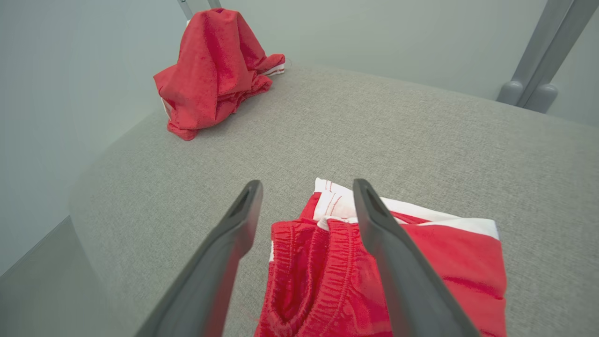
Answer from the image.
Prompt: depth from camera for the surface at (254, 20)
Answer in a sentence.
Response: In camera coordinates, the surface at (254, 20) has a depth of 71.3 centimetres.

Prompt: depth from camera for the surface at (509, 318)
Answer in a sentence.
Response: In camera coordinates, the surface at (509, 318) has a depth of 14.5 centimetres.

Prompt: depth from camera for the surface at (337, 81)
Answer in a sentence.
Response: In camera coordinates, the surface at (337, 81) has a depth of 34.7 centimetres.

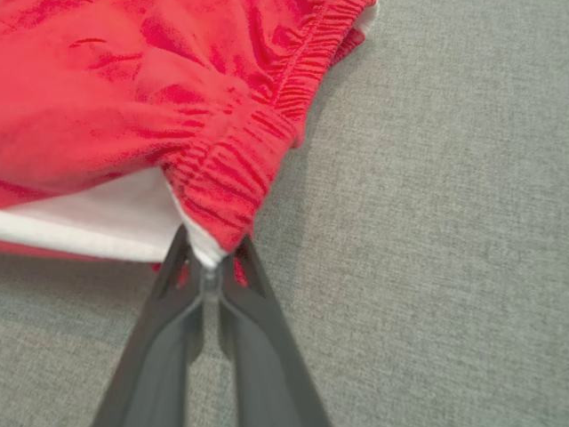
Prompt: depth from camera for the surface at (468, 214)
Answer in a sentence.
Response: In camera coordinates, the surface at (468, 214) has a depth of 16.7 centimetres.

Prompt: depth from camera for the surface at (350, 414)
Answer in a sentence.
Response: In camera coordinates, the surface at (350, 414) has a depth of 13.3 centimetres.

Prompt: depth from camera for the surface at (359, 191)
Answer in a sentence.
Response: In camera coordinates, the surface at (359, 191) has a depth of 17.1 centimetres.

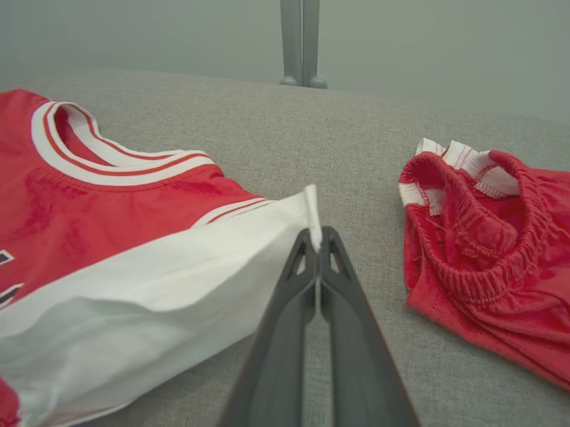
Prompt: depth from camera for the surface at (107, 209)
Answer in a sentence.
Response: In camera coordinates, the surface at (107, 209) has a depth of 18.3 centimetres.

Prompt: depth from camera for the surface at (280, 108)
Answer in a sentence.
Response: In camera coordinates, the surface at (280, 108) has a depth of 28.6 centimetres.

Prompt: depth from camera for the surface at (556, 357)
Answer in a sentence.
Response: In camera coordinates, the surface at (556, 357) has a depth of 11.6 centimetres.

